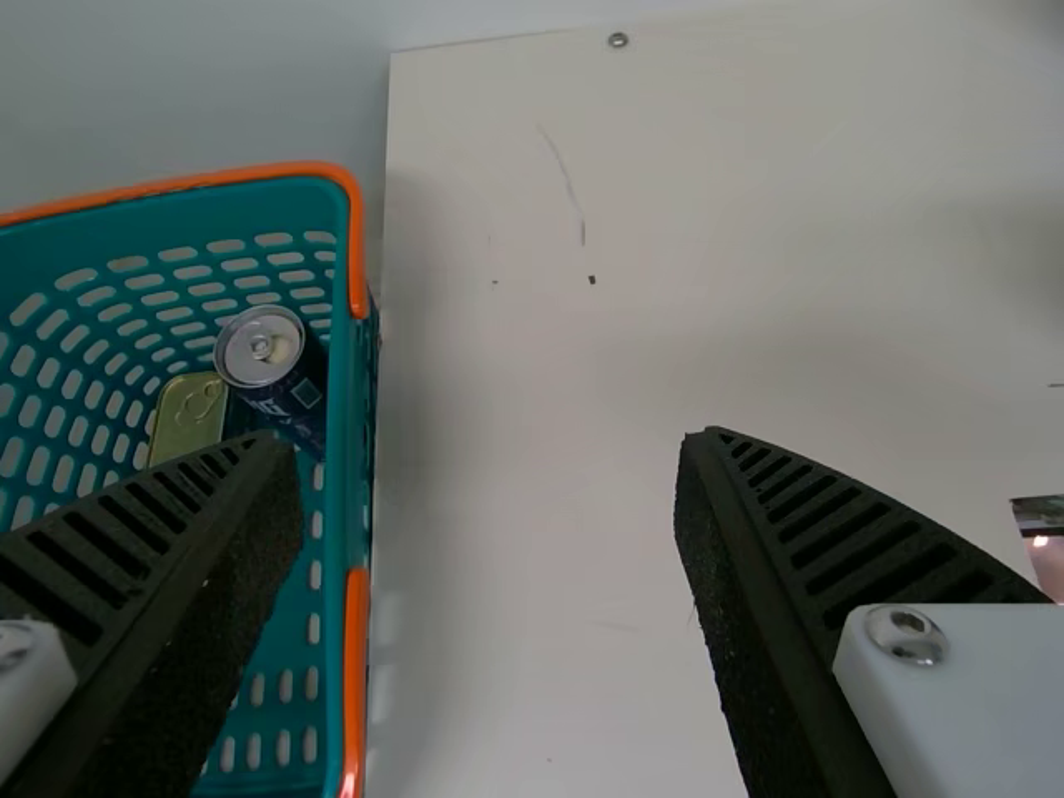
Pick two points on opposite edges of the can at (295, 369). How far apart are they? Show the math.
Actual size ≈ 5.2 cm
Edges: (256, 409), (320, 344)
Size in pixels = √((320 - 256)² + (409 - 344)²) = 91 px
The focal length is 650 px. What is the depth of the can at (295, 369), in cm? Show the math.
Depth = focal length × actual size / size in pixels = 650 × 5.2 / 91 = 37.1 cm
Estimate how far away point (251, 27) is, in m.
0.46
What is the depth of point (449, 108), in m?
0.46
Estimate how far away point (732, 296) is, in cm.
37.3
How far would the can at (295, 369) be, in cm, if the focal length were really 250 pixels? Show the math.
Depth = focal length × actual size / size in pixels = 250 × 5.2 / 91 = 14.3 cm
